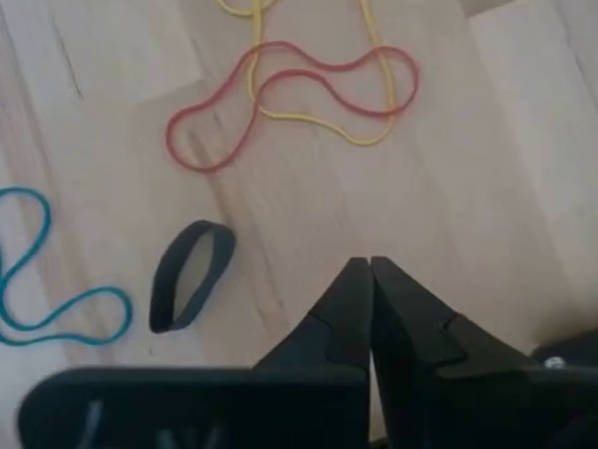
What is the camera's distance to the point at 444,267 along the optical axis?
224 millimetres

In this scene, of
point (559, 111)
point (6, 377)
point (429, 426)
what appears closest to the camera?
point (429, 426)

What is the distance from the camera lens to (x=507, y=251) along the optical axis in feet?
0.726

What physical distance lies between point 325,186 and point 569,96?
0.135 metres

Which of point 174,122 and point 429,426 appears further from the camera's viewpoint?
point 174,122

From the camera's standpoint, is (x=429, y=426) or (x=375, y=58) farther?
(x=375, y=58)

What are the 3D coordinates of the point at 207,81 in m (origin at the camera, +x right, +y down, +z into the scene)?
(-0.049, -0.076, 0.238)

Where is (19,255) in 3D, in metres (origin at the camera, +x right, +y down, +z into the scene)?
(-0.149, 0.016, 0.245)

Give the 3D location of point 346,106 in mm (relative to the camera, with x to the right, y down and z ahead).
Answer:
(25, -62, 230)

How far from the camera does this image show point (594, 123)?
219mm

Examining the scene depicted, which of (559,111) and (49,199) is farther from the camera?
(49,199)

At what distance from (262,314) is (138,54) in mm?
154

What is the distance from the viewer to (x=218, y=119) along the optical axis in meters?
0.236

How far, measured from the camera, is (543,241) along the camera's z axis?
22.0 cm

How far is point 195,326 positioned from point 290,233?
0.227 ft

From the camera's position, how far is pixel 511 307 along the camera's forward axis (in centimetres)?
22.0

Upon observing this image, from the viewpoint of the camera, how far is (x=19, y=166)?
24.6 cm

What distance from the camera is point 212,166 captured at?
236 millimetres

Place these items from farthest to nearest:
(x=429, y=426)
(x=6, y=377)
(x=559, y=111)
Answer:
(x=6, y=377) → (x=559, y=111) → (x=429, y=426)

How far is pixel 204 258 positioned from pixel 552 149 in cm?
18.7

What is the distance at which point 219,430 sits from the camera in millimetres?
37

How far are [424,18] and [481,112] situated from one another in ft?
0.190

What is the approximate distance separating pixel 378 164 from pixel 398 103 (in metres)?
0.034
